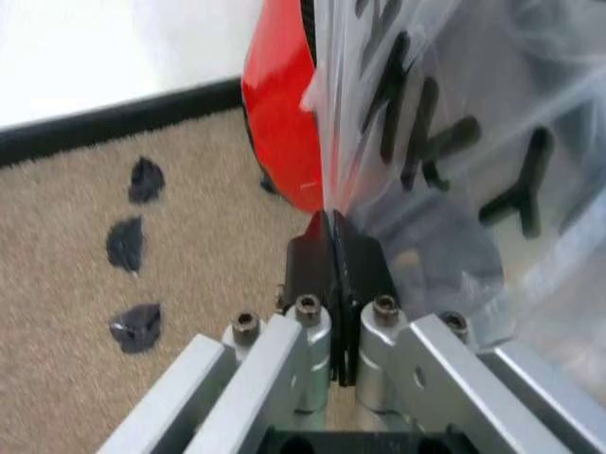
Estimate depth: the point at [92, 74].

About 390 mm.

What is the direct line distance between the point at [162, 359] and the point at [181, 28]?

About 323 mm.

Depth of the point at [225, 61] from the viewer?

About 462 mm.

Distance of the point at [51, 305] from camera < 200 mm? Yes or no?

No.

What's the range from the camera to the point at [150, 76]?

About 426 mm.

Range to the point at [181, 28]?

About 396 mm.

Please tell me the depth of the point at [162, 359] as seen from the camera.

About 397 mm.

